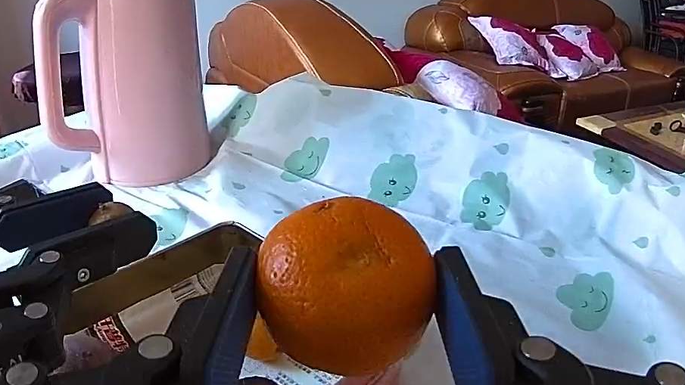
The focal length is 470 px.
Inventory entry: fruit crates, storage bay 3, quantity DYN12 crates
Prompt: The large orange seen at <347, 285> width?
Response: 4.3 centimetres

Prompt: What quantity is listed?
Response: DYN12 crates

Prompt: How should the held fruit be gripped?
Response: Gently, to avoid bruising it.

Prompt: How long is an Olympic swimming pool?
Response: An Olympic swimming pool is 50 metres long.

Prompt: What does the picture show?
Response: A black gripper holds an orange fruit over a table with a cloud-patterned cloth, with a pink pitcher nearby and brown sofas behind.

